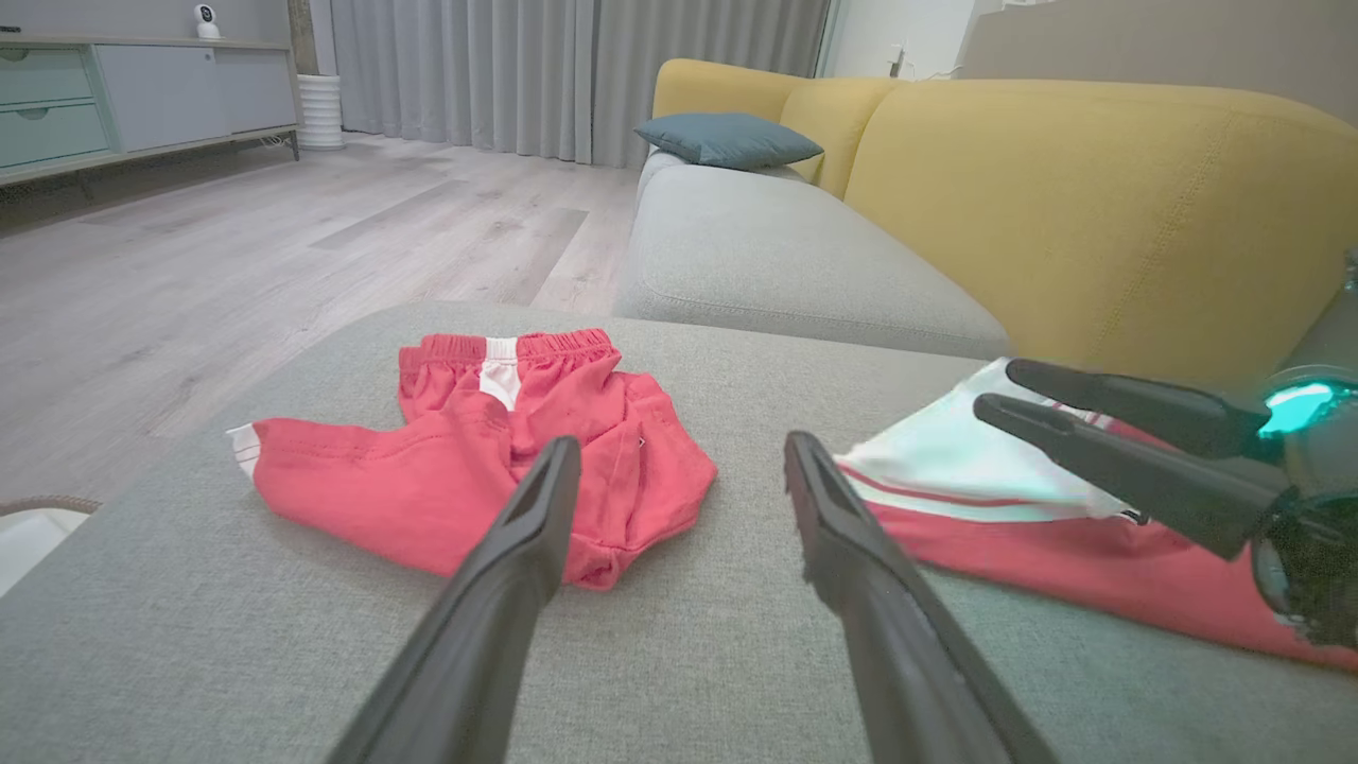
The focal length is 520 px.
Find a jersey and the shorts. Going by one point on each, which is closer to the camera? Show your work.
Jersey: at (1061, 562), depth ≈ 24.9 cm
Shorts: at (466, 479), depth ≈ 21.9 cm
Depths: 21.9 < 24.9
Closer to the camera: shorts
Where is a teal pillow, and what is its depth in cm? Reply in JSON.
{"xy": [728, 138], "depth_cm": 160.5}
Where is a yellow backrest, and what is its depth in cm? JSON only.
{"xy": [1061, 191], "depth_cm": 70.8}
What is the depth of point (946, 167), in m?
1.018
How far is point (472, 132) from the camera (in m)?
3.395
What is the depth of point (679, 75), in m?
2.564
